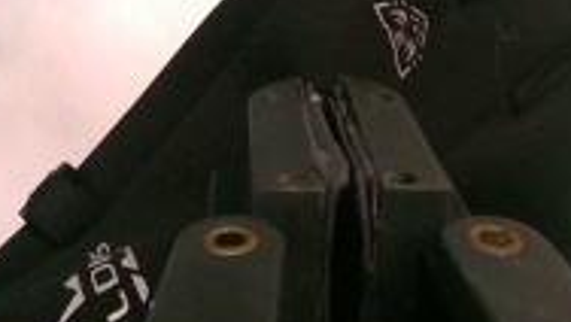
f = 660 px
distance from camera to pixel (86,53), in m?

~0.257 meters.

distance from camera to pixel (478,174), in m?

~0.140 meters.

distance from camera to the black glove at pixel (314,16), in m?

~0.125 meters.

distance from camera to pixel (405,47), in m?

~0.134 meters.

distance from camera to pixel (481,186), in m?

~0.140 meters.

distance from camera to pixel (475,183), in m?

~0.139 meters.

